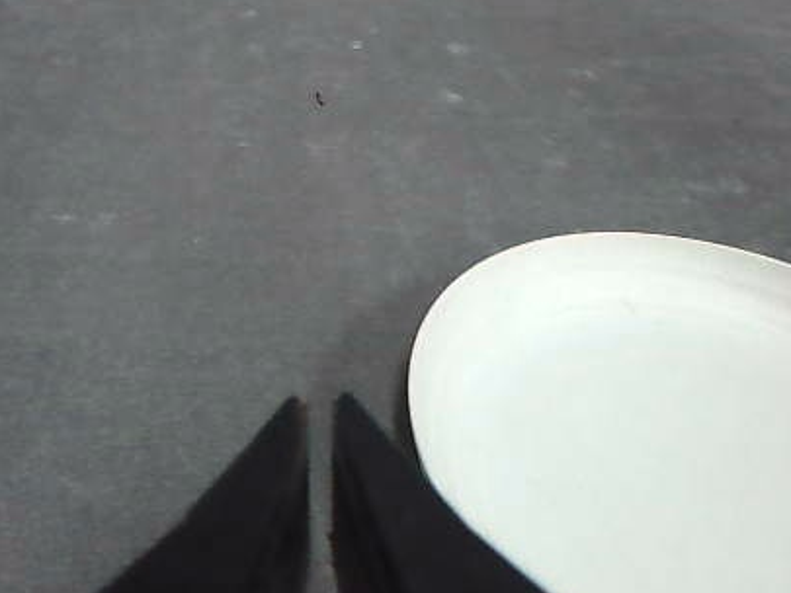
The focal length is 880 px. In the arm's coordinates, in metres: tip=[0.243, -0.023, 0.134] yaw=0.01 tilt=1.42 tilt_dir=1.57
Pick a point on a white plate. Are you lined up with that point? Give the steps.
White plate: pixel (682, 424)
Where the gripper would land, going straight down: below the picture
Gap right in the picture ≈ 0.127 m
Gap up in the picture ≈ 0.133 m
Picture right, in the arm's axes = (cos(yaw), sin(yaw)) = (cos(0.01), sin(0.01)) = (1.000, 0.010)
Picture up, in the arm's axes = (-sin(yaw), cos(yaw)) = (-0.010, 1.000)
Move = gap right × picture right + gap up × picture up = 0.127 × (1.000, 0.010) + 0.133 × (-0.010, 1.000) = (0.126, 0.134) m
Target = tip + move = (0.243, -0.023) + (0.126, 0.134) = (0.369, 0.111) m
Distance to move = √(0.126² + 0.134²) = 0.184 m
Lined up (within 0.02 m)? 0.184 ≥ 0.02, so no
